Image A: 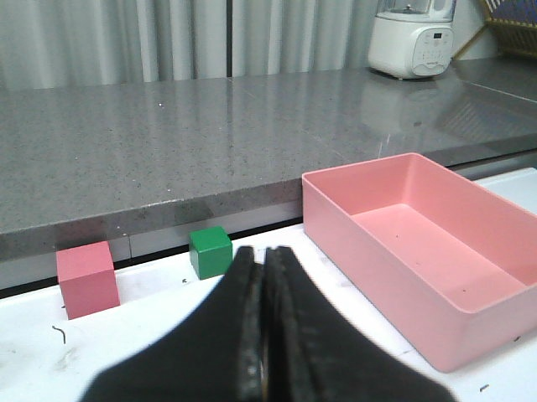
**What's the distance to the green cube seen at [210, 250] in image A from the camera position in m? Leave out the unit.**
0.544

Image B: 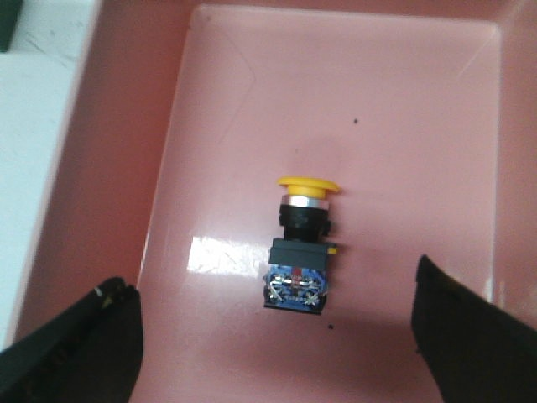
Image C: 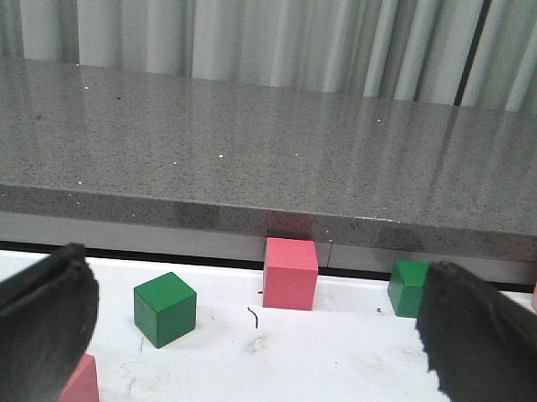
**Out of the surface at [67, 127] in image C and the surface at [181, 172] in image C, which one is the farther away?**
surface at [67, 127] in image C

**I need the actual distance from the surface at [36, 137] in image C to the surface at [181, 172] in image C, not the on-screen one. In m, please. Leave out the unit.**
0.240

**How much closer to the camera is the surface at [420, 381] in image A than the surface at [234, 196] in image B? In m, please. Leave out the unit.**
0.212

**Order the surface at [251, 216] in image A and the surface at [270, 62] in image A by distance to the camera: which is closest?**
surface at [251, 216] in image A

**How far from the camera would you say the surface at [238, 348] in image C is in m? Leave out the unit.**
0.482

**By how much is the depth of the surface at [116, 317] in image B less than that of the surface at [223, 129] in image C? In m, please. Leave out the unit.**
0.691

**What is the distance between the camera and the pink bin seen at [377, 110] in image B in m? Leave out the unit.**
0.270

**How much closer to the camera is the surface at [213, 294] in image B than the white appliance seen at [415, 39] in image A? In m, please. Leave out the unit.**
0.887

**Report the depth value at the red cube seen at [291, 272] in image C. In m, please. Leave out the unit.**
0.514

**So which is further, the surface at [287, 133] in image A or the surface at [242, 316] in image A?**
surface at [287, 133] in image A

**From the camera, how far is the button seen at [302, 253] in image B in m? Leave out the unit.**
0.229

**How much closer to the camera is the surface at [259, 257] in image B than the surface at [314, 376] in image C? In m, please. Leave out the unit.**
0.198

